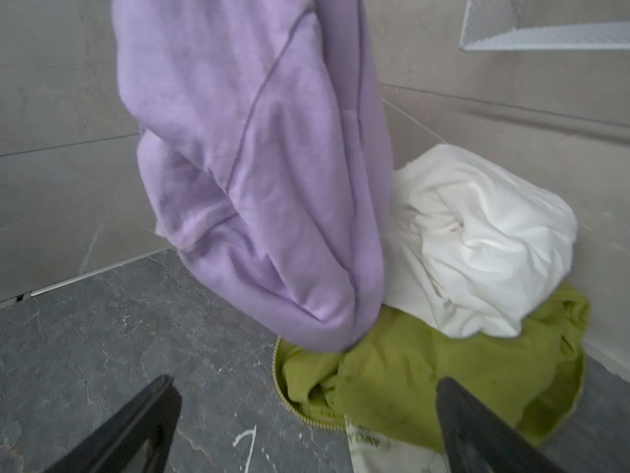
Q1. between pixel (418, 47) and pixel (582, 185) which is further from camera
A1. pixel (418, 47)

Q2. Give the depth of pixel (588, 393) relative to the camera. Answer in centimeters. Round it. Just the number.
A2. 29

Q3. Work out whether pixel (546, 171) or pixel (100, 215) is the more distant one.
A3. pixel (100, 215)

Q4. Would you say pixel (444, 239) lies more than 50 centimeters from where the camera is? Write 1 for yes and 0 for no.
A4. 0

